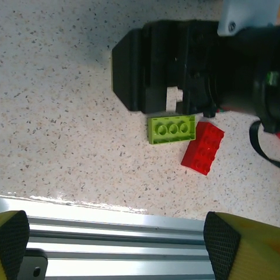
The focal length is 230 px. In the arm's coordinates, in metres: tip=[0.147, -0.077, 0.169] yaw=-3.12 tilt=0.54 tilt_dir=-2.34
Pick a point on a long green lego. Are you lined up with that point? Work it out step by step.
Long green lego: at (171, 128)
Where the gripper would land: (57, 157)
Error right in the image: about 0.139 m
Error up in the image: about 0.029 m
Image right, in the arm's axes = (cos(yaw), sin(yaw)) = (cos(-3.12), sin(-3.12)) = (-1.000, -0.022)
Image up, in the arm's axes = (-sin(yaw), cos(yaw)) = (0.022, -1.000)
Move = error right * image right + error up * image up = 0.139 * (-1.000, -0.022) + 0.029 * (0.022, -1.000) = (-0.138, -0.032) m
New position = tip + move = (0.147, -0.077) + (-0.138, -0.032) = (0.009, -0.109) m
Distance to move = sqrt((-0.138)^2 + (-0.032)^2) = 0.142 m
Lined up (within 0.02 m)? 0.142 >= 0.02, so no
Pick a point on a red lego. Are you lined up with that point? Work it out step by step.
Red lego: at (202, 148)
Where the gripper would land: (57, 157)
Error right in the image: about 0.179 m
Error up in the image: about 0.003 m
Image right, in the arm's axes = (cos(yaw), sin(yaw)) = (cos(-3.12), sin(-3.12)) = (-1.000, -0.022)
Image up, in the arm's axes = (-sin(yaw), cos(yaw)) = (0.022, -1.000)
Move = error right * image right + error up * image up = 0.179 * (-1.000, -0.022) + 0.003 * (0.022, -1.000) = (-0.179, -0.007) m
New position = tip + move = (0.147, -0.077) + (-0.179, -0.007) = (-0.032, -0.084) m
Distance to move = sqrt((-0.179)^2 + (-0.007)^2) = 0.179 m
Lined up (within 0.02 m)? 0.179 >= 0.02, so no
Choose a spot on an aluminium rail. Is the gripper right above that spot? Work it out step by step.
Aluminium rail: at (101, 233)
Where the gripper would land: (57, 157)
Error right in the image: about 0.051 m
Error up in the image: about -0.097 m
Image right, in the arm's axes = (cos(yaw), sin(yaw)) = (cos(-3.12), sin(-3.12)) = (-1.000, -0.022)
Image up, in the arm's axes = (-sin(yaw), cos(yaw)) = (0.022, -1.000)
Move = error right * image right + error up * image up = 0.051 * (-1.000, -0.022) + (-0.097) * (0.022, -1.000) = (-0.053, 0.096) m
New position = tip + move = (0.147, -0.077) + (-0.053, 0.096) = (0.094, 0.019) m
Distance to move = sqrt((-0.053)^2 + 0.096^2) = 0.110 m
Lined up (within 0.02 m)? 0.110 >= 0.02, so no
